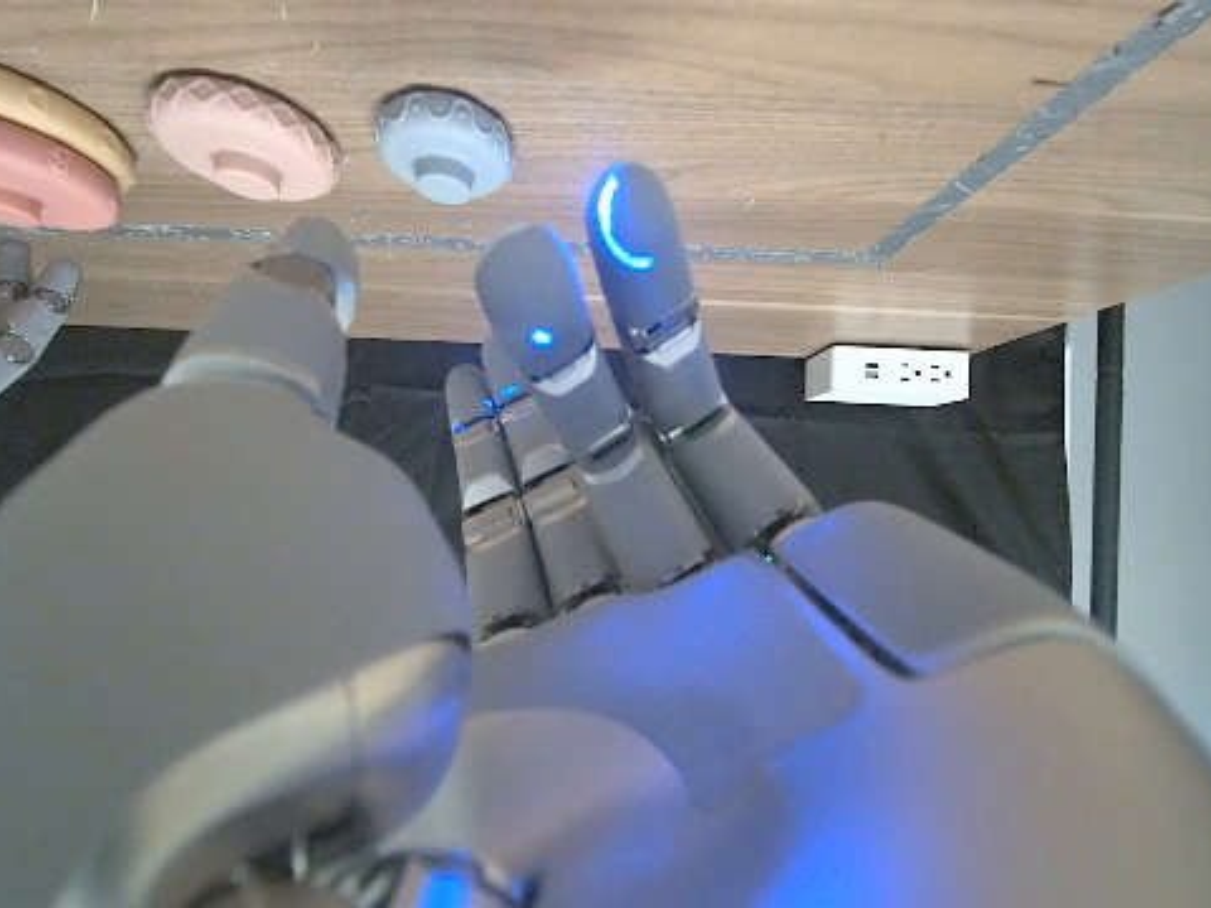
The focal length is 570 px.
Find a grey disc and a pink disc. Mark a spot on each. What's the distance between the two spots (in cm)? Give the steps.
Grey disc: at (445, 145), depth ≈ 23.8 cm
Pink disc: at (240, 134), depth ≈ 23.7 cm
Difference in the image plane ≈ 8.6 cm
Depth difference = 23.8 − 23.7 = 0.1 cm
Distance = √(difference in the image plane² + depth difference²) = √(8.6² + 0.1²) = 8.6 cm
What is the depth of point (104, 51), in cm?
21.9
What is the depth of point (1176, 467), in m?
1.357
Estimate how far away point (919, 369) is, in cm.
56.6
